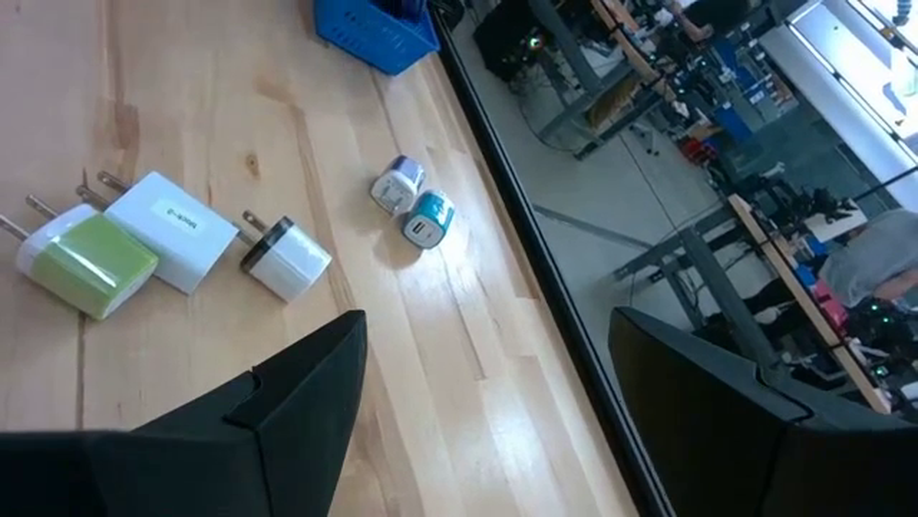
Suppose the green charger located at [81, 257] is dragged straight away from the white charger located at [396, 185]. Which way does it move in the camera's view, right or left?
Left.
Considering only the green charger located at [81, 257] and the white charger located at [396, 185], is the green charger located at [81, 257] in the background or the foreground?
The foreground.
When the green charger located at [81, 257] is pulled away from the white charger located at [396, 185], which side of the green charger located at [81, 257] goes first, right or left?
Left.
From the point of view of a person staring straight into this camera, is the white plug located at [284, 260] toward their right or left?
Right.
Would the camera flash's light be weaker by the time it reached the white charger located at [396, 185] than at the white plug?
Yes.
